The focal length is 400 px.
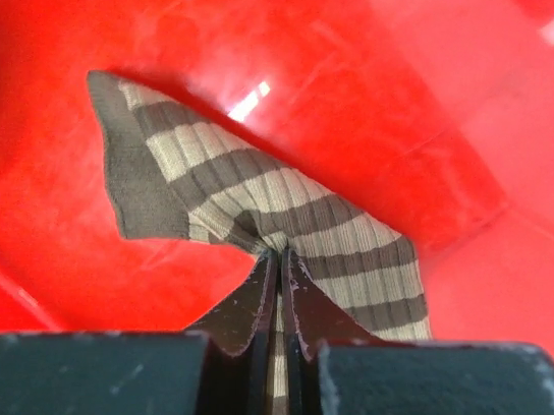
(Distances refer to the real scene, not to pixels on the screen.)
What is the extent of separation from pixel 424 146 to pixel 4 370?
0.140 m

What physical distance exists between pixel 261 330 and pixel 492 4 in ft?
0.424

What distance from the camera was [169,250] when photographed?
0.168 m

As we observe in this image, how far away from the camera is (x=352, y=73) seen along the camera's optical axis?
0.141 metres

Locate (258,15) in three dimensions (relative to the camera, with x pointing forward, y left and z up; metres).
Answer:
(0.139, 0.006, 0.067)

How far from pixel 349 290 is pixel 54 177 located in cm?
12.7

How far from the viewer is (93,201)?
16.5 cm

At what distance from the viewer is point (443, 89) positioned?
13.8 cm

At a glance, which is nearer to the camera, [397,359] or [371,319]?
[397,359]

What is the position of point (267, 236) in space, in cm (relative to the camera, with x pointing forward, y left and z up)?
(14.5, 0.3, -1.0)

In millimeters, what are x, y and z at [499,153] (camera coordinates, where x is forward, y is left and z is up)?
(142, -82, 20)

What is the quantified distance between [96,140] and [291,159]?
7.7 centimetres

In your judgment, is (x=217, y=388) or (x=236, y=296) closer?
(x=217, y=388)

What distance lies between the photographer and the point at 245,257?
0.539 ft

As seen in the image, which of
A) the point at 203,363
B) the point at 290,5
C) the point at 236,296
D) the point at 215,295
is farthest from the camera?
the point at 215,295

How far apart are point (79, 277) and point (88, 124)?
0.218 feet

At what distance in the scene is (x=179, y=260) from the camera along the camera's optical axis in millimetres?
169

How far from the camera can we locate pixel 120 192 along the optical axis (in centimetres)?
15.6

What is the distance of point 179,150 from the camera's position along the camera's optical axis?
5.54 inches

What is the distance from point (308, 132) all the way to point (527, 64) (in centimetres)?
7.9

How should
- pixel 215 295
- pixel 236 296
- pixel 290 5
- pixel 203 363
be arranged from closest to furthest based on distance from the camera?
1. pixel 203 363
2. pixel 236 296
3. pixel 290 5
4. pixel 215 295

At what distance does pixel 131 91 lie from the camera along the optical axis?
14.0 centimetres

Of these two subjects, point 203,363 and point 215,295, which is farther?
point 215,295
